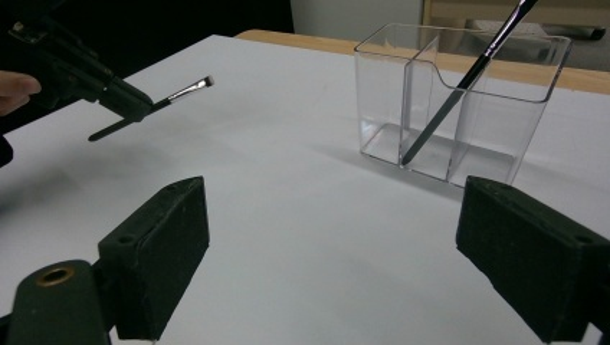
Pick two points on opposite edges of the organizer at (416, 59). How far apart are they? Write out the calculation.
Physical span ~ 12.4 cm
Edge pixels: (357, 99), (541, 114)
Span in pixels = sqrt((541 - 357)**2 + (114 - 99)**2) = 185 px
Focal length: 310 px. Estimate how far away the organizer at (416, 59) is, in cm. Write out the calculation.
Depth = focal length * physical span / span in pixels = 310 * 12.4 / 185 = 20.8 cm
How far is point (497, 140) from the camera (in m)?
0.206
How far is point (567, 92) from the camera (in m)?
0.320
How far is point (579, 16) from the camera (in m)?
1.068
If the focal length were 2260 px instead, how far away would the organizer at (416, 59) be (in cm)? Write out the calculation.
Depth = focal length * physical span / span in pixels = 2260 * 12.4 / 185 = 151.5 cm
